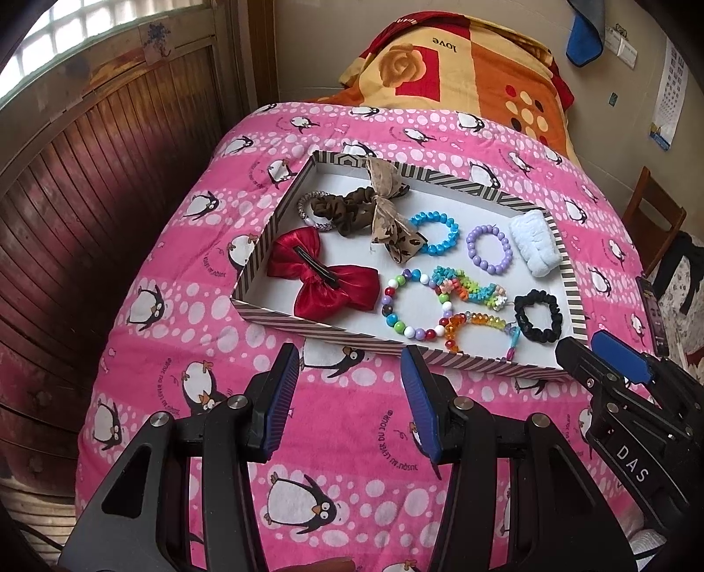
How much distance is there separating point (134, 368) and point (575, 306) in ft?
1.471

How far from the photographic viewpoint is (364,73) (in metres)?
0.456

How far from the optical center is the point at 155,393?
0.593 ft

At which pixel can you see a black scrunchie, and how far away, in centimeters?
(538, 317), 23.9 centimeters

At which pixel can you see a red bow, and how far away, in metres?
(324, 277), 0.229 metres

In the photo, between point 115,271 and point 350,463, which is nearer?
point 350,463

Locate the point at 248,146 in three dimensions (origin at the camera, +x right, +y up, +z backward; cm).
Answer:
(-15.1, 21.4, -35.0)

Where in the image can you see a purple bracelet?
(489, 248)

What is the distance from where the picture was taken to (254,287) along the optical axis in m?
0.230

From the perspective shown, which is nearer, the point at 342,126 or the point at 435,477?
the point at 435,477

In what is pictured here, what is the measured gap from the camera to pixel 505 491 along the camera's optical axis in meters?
0.151

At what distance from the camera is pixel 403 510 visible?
149 mm

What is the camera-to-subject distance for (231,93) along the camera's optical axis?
49.3 centimetres

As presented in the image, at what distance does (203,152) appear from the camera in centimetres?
49.1

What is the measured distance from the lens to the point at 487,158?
363 mm

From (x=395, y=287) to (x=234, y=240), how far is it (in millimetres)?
173

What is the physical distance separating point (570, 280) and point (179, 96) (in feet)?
2.225

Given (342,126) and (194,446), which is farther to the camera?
(342,126)

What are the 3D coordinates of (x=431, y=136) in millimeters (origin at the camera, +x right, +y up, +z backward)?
(138, 252, -384)

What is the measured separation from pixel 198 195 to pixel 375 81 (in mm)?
421

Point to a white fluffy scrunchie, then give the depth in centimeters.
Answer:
(537, 248), 24.8 centimeters

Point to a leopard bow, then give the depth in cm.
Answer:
[379,211], 25.8 cm

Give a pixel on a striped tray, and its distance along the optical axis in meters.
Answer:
(282, 317), 0.193 meters
